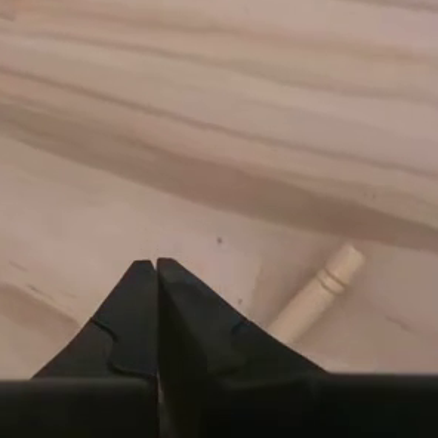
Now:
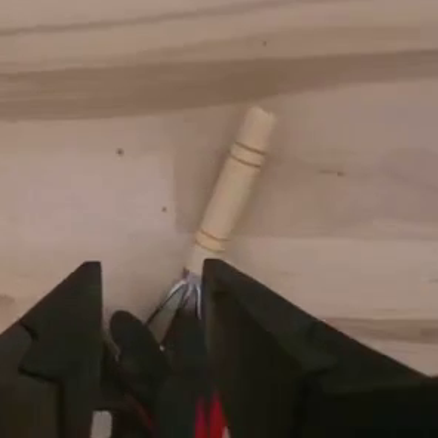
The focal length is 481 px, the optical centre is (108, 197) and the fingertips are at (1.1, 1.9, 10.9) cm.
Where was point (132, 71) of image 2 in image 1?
[251, 179]
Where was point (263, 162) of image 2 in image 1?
[341, 293]
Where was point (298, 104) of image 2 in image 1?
[385, 254]
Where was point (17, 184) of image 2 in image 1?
[121, 234]
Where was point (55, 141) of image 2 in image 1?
[166, 211]
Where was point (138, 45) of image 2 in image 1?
[263, 160]
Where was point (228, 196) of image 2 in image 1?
[303, 310]
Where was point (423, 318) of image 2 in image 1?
out of view
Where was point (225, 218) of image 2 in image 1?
[295, 327]
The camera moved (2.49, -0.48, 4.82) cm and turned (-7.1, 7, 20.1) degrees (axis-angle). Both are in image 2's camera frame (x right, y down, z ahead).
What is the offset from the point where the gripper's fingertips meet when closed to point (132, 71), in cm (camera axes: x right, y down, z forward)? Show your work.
Match in image 1: (251, 179)
Lens distortion: small
Corrected for the turn = (251, 179) rotated by (7.1, -7, -20.1) degrees = (167, 83)
Shift in x = 167 − 132 = 35 px
Pixels from centre = 167 − 108 = 59 px
Depth = (focal length × move right − pixels from centre × move ahead) / shift = (481 × 2.49 − 59 × 4.82) / 35 = (1197.69 − 284.38) / 35 = 913.31 / 35 = 26.1 cm
Right of the camera = (x − centre x) × depth / focal length = (132 − 108) × 26.1 / 481 = 1.3 cm
Down from the camera = (y − centre y) × depth / focal length = (71 − 197) × 26.1 / 481 = -6.8 cm
Offset = (right, down, depth) − fingertips = (1.3, -6.8, 26.1) − (1.1, 1.9, 10.9) = (0.2, -8.7, 15.2) cm
Between the fingers? no
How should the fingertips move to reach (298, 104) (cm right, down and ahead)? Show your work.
Match in image 1: (385, 254)
Lens distortion: small
Corrected for the turn = (385, 254) rotated by (7.1, -7, -20.1) degrees = (306, 110)
Shift in x = 306 − 298 = 8 px, too small to triangulate
Depth ≈ 23.9 cm
Right of the camera = (x − centre x) × depth / focal length = (298 − 108) × 23.9 / 481 = 9.4 cm
Down from the camera = (y − centre y) × depth / focal length = (104 − 197) × 23.9 / 481 = -4.6 cm
Offset = (right, down, depth) − fingertips = (9.4, -4.6, 23.9) − (1.1, 1.9, 10.9) = (8.3, -6.5, 13.0) cm
Between the fingers? no
